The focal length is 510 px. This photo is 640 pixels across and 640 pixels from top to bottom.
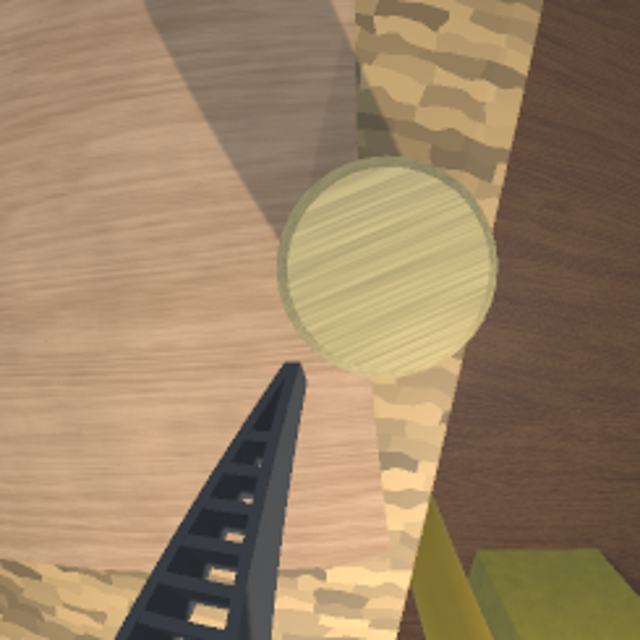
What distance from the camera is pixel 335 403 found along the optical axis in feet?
0.940

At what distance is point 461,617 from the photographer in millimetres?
607

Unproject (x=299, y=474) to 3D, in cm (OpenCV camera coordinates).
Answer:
(-1.5, 9.0, 29.6)

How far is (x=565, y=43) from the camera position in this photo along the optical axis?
1030mm

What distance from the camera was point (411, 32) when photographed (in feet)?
0.808

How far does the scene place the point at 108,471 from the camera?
0.984 feet

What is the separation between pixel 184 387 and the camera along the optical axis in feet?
0.943

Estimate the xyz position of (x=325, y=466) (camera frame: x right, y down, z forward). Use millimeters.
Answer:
(1, 85, 294)

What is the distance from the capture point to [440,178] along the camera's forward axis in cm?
15.6

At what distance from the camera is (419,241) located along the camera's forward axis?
160 mm
